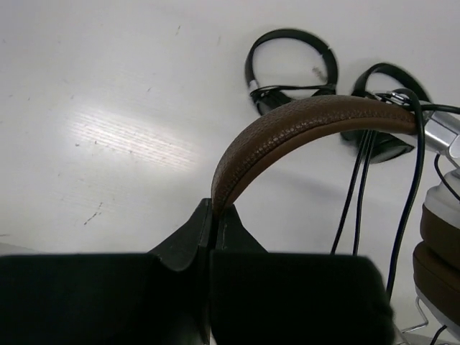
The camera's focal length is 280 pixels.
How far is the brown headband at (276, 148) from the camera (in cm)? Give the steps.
Physical size ~ 7.6 cm
Opposite edges: (214, 174), (387, 103)
Apparent size = sqrt((387 - 214)**2 + (174 - 103)**2) = 187 px
Depth = focal length * physical size / apparent size = 280 * 7.6 / 187 = 11.4 cm
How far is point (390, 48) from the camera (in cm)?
48.8
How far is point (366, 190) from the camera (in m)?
0.482
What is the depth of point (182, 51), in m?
0.429
